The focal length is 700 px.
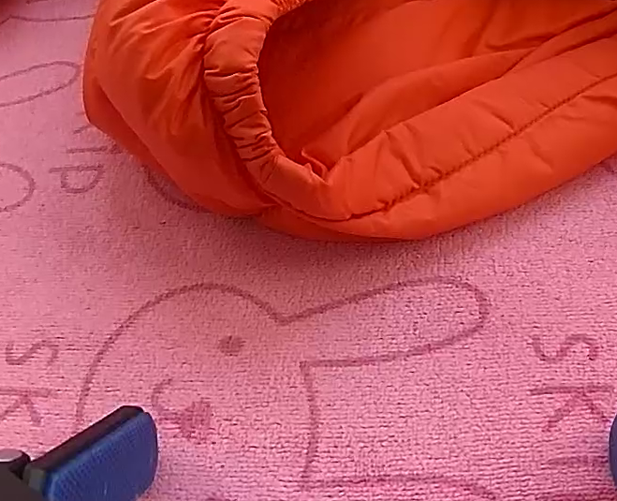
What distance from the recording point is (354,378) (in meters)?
0.165

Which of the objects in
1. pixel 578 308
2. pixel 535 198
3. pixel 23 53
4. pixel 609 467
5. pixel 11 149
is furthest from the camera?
pixel 23 53

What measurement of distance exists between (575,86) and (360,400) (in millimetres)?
112

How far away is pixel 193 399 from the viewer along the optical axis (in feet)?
0.543

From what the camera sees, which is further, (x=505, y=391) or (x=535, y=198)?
(x=535, y=198)

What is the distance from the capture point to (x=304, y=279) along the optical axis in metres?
0.184

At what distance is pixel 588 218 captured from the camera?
0.613 feet

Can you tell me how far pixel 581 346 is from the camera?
6.45 inches

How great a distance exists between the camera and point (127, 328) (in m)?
0.180

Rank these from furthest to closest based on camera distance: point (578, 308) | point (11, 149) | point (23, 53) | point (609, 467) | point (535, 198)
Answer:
point (23, 53)
point (11, 149)
point (535, 198)
point (578, 308)
point (609, 467)

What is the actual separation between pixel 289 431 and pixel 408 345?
3.6cm

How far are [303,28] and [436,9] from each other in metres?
0.043

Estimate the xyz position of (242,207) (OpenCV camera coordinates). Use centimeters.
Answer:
(-1.7, -1.1, 17.8)

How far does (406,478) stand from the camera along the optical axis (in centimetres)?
14.9

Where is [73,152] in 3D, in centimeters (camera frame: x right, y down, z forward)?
(-7.8, -3.2, 22.2)

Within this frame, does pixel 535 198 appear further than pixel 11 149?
No

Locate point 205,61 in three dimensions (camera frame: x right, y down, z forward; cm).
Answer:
(-2.3, -4.2, 15.0)

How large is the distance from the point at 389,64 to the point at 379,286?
0.064 metres

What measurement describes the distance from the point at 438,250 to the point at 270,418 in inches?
2.50

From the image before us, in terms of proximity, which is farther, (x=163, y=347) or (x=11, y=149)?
(x=11, y=149)

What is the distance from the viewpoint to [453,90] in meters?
0.194

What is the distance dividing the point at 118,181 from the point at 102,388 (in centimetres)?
7.0

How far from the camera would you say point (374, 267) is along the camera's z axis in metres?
0.184
